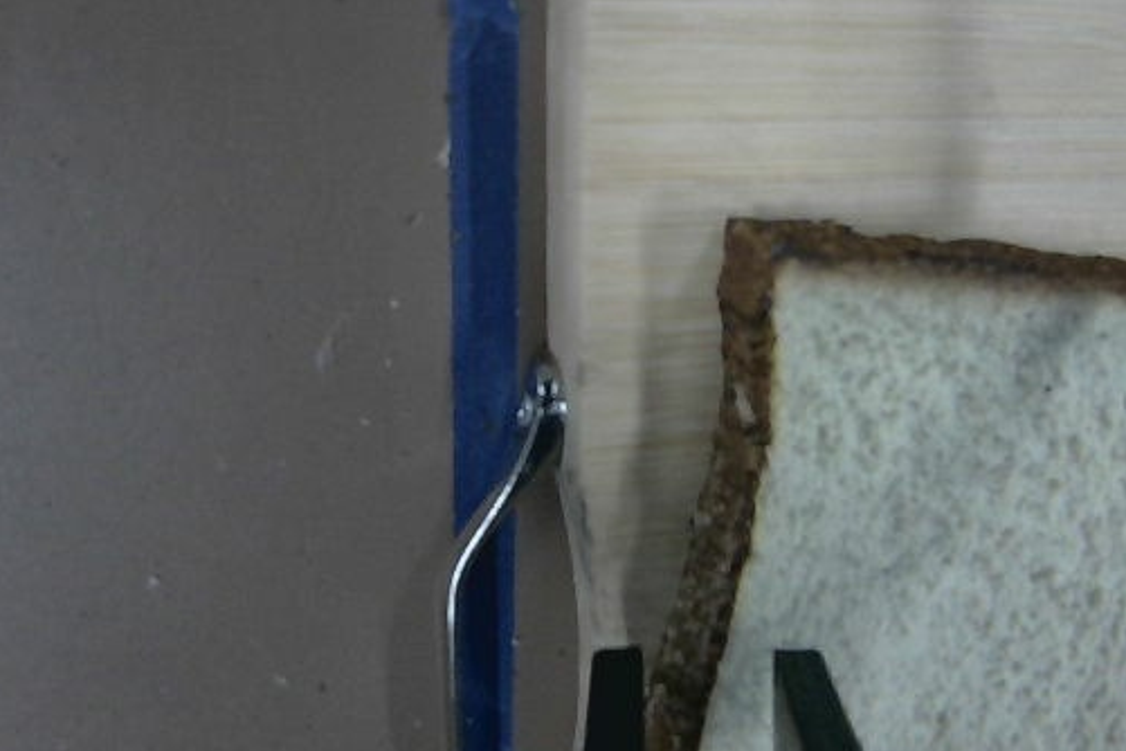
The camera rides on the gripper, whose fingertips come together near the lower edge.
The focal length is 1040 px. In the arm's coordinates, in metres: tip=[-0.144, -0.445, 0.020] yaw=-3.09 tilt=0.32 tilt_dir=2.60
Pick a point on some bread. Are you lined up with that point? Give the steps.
Bread: pixel (1010, 543)
Going straight down, the gripper lands at: (710, 721)
Offset right in the image ~ 0.044 m
Offset up in the image ~ 0.028 m
Image right, in the arm's axes = (cos(yaw), sin(yaw)) = (cos(-3.09), sin(-3.09)) = (-0.999, -0.052)
Image up, in the arm's axes = (-sin(yaw), cos(yaw)) = (0.052, -0.999)
Move = offset right * image right + offset up * image up = 0.044 * (-0.999, -0.052) + 0.028 * (0.052, -0.999) = (-0.042, -0.030) m
Goal = tip + move = (-0.144, -0.445) + (-0.042, -0.030) = (-0.186, -0.475) m
Distance to move = sqrt((-0.042)**2 + (-0.030)**2) = 0.052 m
Lined up (within 0.02 m)? 0.052 >= 0.02, so no
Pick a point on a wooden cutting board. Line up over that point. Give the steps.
Wooden cutting board: pixel (852, 68)
Going straight down, the gripper lands at: (710, 721)
Offset right in the image ~ 0.023 m
Offset up in the image ~ 0.096 m
Image right, in the arm's axes = (cos(yaw), sin(yaw)) = (cos(-3.09), sin(-3.09)) = (-0.999, -0.052)
Image up, in the arm's axes = (-sin(yaw), cos(yaw)) = (0.052, -0.999)
Move = offset right * image right + offset up * image up = 0.023 * (-0.999, -0.052) + 0.096 * (0.052, -0.999) = (-0.018, -0.097) m
Goal = tip + move = (-0.144, -0.445) + (-0.018, -0.097) = (-0.162, -0.542) m
Distance to move = sqrt((-0.018)**2 + (-0.097)**2) = 0.099 m
Lined up before the move (within 0.02 m)? 0.099 >= 0.02, so no
